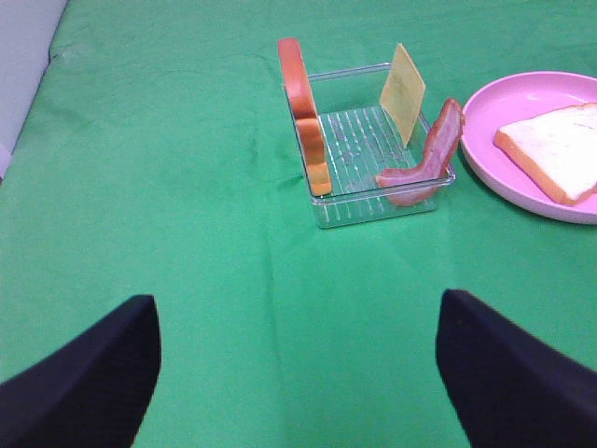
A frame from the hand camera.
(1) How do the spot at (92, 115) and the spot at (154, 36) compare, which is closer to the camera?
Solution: spot at (92, 115)
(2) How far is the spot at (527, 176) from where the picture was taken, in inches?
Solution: 18.3
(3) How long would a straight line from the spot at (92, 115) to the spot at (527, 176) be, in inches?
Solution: 20.2
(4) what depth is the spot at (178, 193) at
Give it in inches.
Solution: 19.4
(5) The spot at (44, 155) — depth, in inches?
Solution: 21.5
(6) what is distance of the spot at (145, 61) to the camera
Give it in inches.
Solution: 26.1
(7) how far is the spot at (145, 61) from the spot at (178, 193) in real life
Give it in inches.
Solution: 10.8
